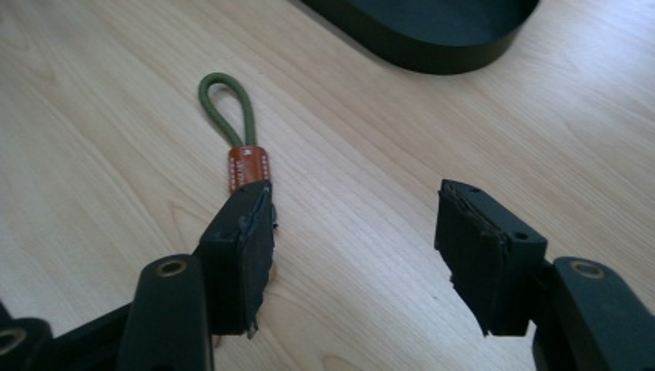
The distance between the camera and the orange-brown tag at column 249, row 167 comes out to 208 mm.
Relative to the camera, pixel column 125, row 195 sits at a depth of 212 mm.
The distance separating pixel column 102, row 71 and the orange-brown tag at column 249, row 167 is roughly 146 mm.
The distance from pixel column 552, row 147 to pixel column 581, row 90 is 61 mm.
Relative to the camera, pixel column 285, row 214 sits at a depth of 209 mm.
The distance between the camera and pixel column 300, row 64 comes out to 254 mm.
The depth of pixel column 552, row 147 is 232 mm.
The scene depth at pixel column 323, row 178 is 219 mm.
